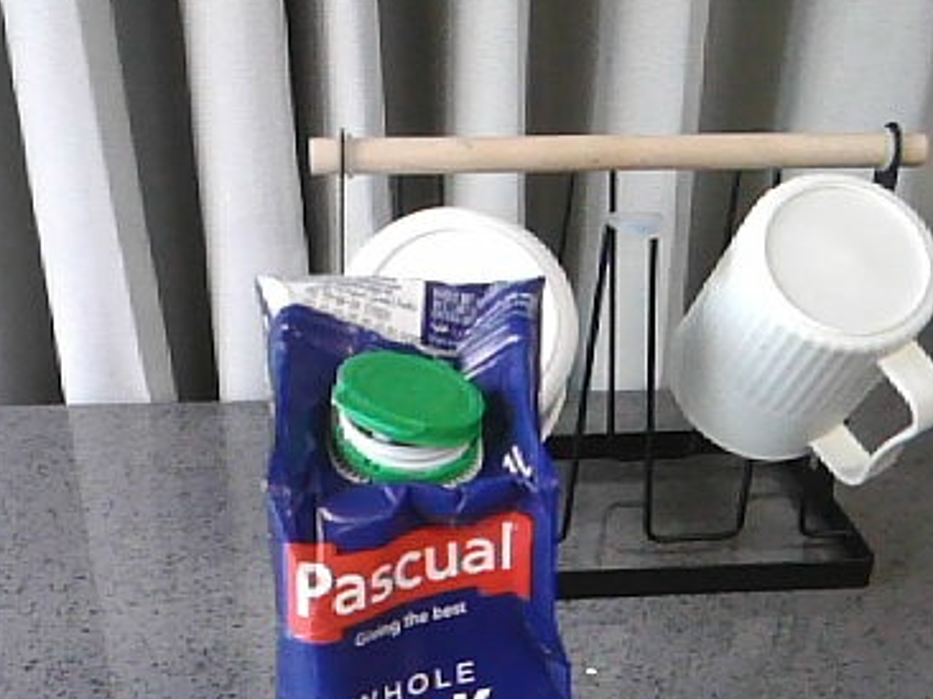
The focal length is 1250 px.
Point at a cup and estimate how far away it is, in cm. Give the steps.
Position in the image: (817, 299)
Edges: (758, 458), (911, 210)
Size in pixels = √((911 - 758)² + (458 - 210)²) = 291 px
Actual size ≈ 11.2 cm
Distance = focal length · actual size / size in pixels = 1250 · 11.2 / 291 = 48.1 cm
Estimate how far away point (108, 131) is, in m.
0.603
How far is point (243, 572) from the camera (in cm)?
53.5
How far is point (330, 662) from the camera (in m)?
0.241
